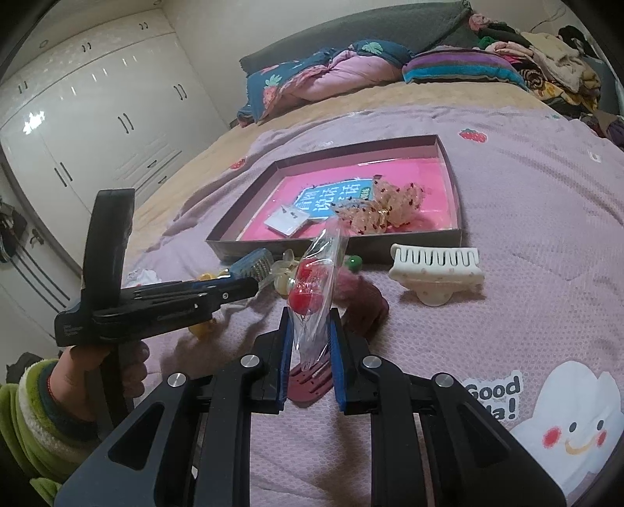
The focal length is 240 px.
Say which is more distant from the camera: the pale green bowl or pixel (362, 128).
no pale green bowl visible

